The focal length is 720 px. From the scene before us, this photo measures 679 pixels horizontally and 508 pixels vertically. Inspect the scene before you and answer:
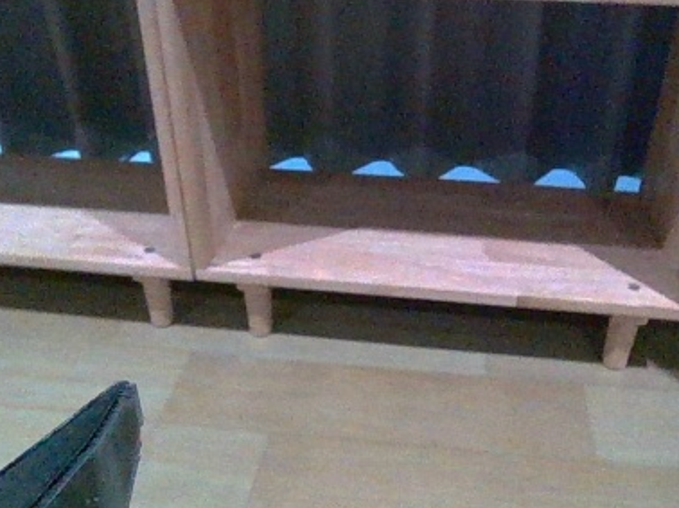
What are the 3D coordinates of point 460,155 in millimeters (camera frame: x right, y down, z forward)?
(186, -152, 1090)

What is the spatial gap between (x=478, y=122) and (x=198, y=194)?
0.440 meters

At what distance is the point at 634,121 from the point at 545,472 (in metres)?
0.531

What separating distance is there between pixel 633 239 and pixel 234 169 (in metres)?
0.534

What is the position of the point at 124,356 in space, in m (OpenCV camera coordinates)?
(-0.272, 0.130, 0.918)

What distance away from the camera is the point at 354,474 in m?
0.759

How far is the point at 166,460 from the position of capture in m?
0.778

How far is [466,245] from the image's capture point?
3.114ft

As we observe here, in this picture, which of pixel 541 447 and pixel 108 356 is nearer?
pixel 541 447

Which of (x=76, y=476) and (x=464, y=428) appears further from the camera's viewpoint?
(x=464, y=428)

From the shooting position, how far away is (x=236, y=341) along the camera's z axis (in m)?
0.938

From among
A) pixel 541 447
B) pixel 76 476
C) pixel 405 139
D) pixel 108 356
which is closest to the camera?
pixel 76 476

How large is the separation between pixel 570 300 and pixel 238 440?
1.367 feet

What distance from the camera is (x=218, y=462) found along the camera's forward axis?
2.548ft

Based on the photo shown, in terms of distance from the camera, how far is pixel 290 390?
866 millimetres

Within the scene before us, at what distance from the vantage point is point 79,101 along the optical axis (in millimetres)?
1127

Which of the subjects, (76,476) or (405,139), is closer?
(76,476)

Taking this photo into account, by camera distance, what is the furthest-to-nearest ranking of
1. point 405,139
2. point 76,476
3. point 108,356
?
1. point 405,139
2. point 108,356
3. point 76,476

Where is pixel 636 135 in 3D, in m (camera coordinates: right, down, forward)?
(0.429, -0.171, 1.011)

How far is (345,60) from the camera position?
1.023m

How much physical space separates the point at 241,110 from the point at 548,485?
582 mm

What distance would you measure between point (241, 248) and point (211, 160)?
0.134m

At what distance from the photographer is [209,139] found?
0.856 m
